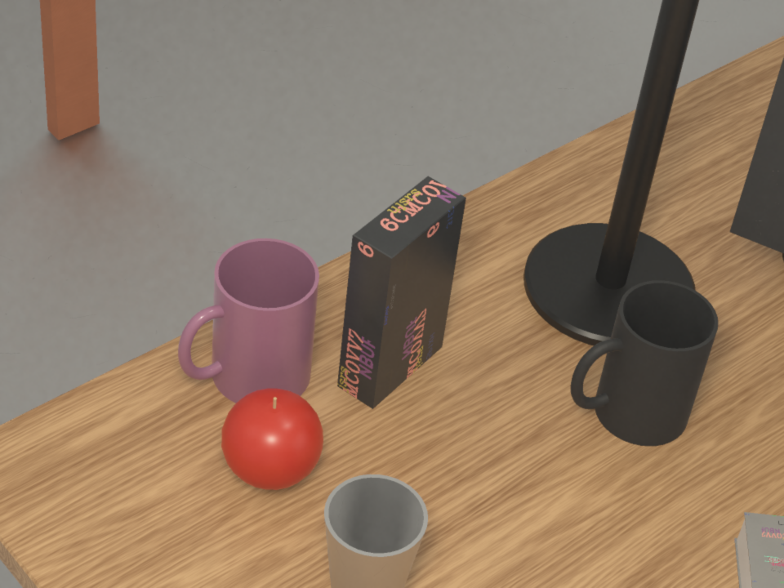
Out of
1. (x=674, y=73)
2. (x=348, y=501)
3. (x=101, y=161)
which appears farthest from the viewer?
(x=101, y=161)

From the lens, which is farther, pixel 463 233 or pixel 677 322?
pixel 463 233

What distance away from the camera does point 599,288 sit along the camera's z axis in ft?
4.920

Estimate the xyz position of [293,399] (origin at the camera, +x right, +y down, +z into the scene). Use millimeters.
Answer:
(-75, 80, 1301)

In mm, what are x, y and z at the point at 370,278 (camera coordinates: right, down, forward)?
(-16, -12, 1304)

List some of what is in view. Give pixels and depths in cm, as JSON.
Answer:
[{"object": "box", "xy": [399, 290], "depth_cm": 131.6}, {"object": "cup", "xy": [373, 528], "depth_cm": 125.7}]

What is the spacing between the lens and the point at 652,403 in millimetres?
1356

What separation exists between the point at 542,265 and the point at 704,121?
0.991ft

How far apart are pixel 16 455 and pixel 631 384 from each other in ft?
1.584

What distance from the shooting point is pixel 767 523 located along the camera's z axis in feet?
4.272

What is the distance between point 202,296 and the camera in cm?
264.4

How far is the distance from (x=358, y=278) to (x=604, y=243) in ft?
0.880

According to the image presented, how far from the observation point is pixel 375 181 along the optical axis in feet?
9.432

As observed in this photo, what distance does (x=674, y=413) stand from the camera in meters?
1.369

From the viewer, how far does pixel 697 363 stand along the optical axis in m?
1.335

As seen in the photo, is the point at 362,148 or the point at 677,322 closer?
the point at 677,322

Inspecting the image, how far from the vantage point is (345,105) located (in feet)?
9.888

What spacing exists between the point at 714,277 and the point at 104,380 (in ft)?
1.813
